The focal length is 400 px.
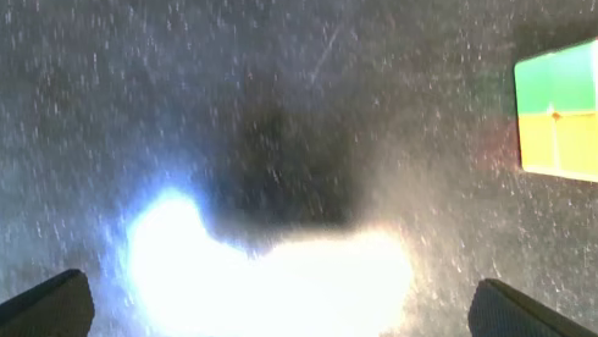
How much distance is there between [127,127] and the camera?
0.160 meters

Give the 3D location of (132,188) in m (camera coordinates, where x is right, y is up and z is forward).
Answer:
(-0.069, -0.008, 0.162)

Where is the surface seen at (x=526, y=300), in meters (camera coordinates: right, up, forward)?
(0.046, -0.027, 0.083)

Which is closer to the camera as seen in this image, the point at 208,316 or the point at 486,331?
the point at 486,331

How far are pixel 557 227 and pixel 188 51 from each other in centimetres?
16.6

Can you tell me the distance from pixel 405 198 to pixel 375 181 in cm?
1.4

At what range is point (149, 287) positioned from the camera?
0.167 metres

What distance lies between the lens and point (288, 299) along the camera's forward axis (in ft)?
0.551

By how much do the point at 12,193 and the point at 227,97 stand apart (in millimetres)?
100

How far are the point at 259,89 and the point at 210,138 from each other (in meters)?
0.028

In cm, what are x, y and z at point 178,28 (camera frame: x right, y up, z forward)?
(-4.8, 5.6, 15.6)

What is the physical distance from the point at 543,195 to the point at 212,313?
0.474ft

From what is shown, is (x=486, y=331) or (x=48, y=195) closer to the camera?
(x=486, y=331)

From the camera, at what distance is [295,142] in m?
0.161

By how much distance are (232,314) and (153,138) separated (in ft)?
0.265

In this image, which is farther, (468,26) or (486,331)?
(468,26)

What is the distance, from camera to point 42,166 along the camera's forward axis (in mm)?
161

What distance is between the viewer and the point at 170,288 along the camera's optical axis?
0.548 feet

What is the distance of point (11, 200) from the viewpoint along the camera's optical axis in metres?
0.162

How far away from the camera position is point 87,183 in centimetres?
16.2

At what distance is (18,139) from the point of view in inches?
6.29
